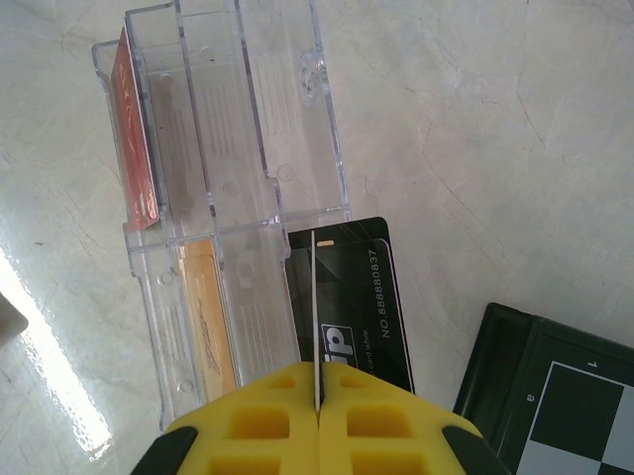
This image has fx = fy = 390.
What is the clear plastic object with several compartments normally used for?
It is normally used for holding and sorting cards.

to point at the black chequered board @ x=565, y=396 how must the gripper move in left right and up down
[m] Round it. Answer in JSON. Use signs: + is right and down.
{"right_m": 0.12, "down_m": 0.08}

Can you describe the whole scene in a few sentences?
A yellow gripper reaches in from the bottom over a pale, marbled surface. Beneath it are black cards beside a clear plastic holder with several compartments, two of which contain reddish and orange cards. Part of a black-and-white chequered board shows in the lower right corner.

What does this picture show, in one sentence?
It shows a yellow gripper above black cards next to a clear compartmented card holder, with the corner of a chequered board nearby.

